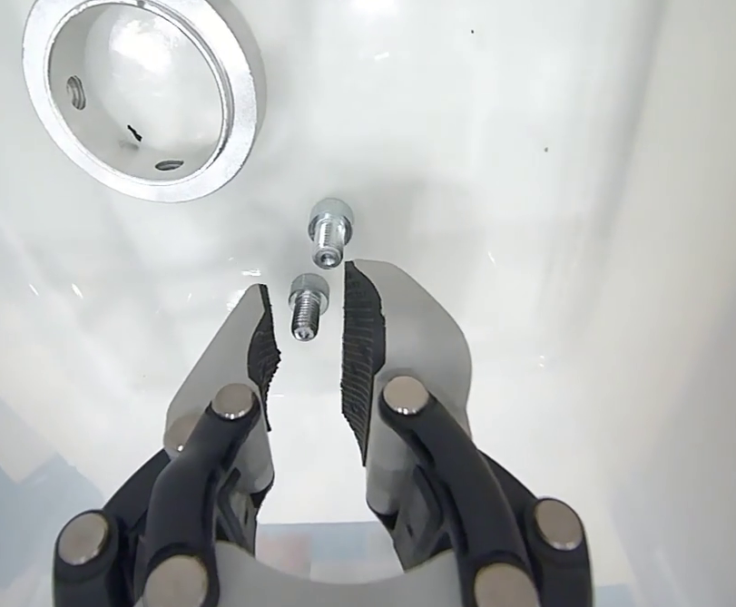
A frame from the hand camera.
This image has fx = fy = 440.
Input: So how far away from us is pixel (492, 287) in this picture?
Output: 0.142 metres
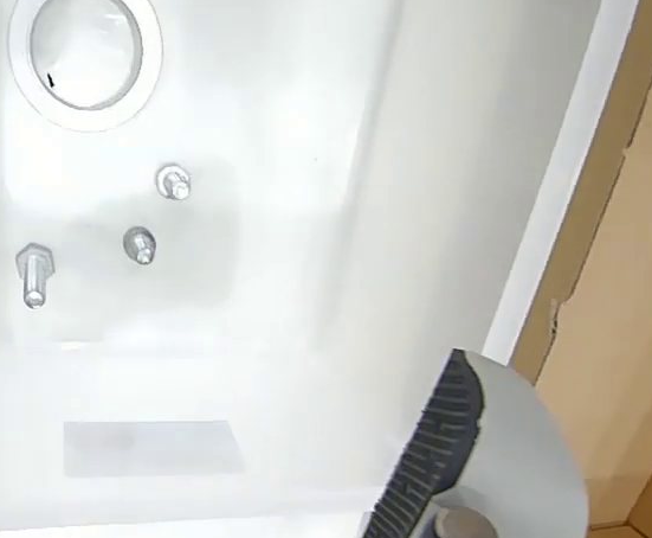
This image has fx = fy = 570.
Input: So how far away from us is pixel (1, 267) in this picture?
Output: 0.202 metres
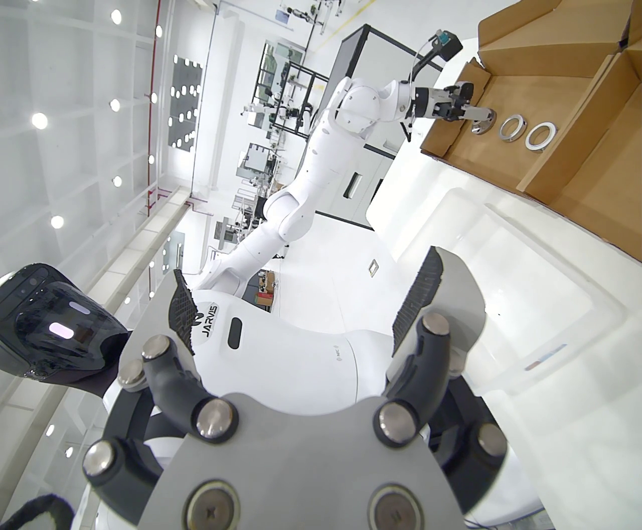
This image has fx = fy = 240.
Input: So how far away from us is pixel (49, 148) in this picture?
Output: 3.077 metres
